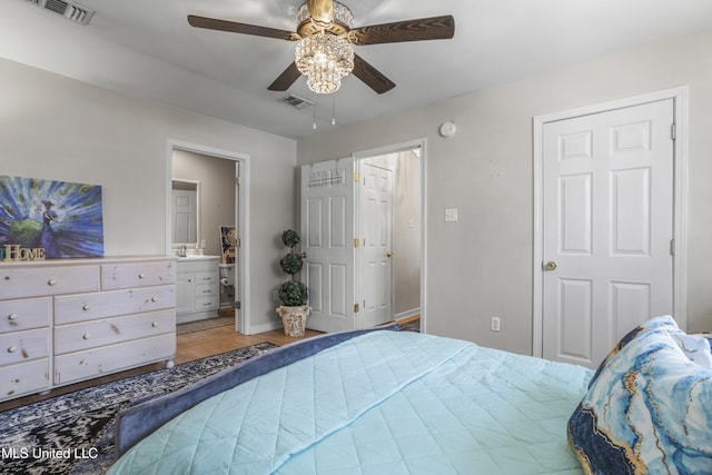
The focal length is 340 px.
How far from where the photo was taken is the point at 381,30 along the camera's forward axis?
1701mm

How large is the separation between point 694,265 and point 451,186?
1.80 meters

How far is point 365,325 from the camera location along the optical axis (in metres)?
4.14

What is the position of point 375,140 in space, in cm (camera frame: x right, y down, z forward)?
(22, -110, 383)

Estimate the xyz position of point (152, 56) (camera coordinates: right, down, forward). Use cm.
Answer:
(-152, -136, 252)

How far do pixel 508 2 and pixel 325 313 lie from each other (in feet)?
11.4

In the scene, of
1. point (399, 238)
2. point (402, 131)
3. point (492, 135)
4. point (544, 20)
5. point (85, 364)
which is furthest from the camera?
point (399, 238)

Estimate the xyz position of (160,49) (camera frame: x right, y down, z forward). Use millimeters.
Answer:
(-1399, -1347, 2410)

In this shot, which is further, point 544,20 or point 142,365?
point 142,365

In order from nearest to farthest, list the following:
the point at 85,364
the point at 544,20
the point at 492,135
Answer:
the point at 544,20
the point at 85,364
the point at 492,135

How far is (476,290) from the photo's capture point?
10.1ft

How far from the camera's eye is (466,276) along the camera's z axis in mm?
3148

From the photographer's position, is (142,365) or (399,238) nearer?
(142,365)

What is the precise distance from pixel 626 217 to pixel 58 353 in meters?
4.18

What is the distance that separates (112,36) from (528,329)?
12.4ft

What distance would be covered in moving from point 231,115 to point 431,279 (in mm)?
2775

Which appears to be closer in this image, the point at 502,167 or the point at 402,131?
the point at 502,167

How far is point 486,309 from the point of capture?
119 inches

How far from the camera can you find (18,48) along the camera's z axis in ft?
7.82

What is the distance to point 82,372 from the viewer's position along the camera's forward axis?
249 centimetres

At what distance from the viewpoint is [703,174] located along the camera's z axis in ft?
7.16

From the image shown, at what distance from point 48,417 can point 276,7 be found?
9.45ft

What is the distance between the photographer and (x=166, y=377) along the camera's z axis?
2.76 meters
